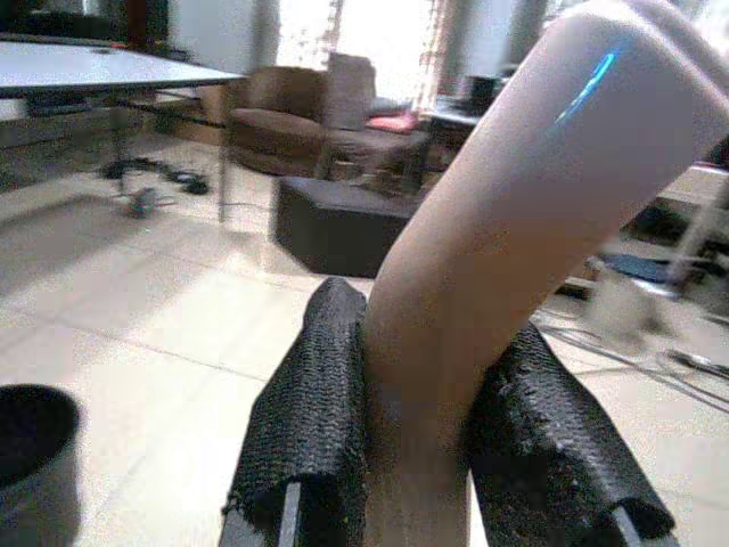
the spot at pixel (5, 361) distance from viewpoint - 109 cm.
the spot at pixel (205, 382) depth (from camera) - 114 cm.
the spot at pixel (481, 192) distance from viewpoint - 6 cm.
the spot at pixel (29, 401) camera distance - 78 cm.
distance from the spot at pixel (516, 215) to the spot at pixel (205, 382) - 119 cm.
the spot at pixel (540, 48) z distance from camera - 6 cm.
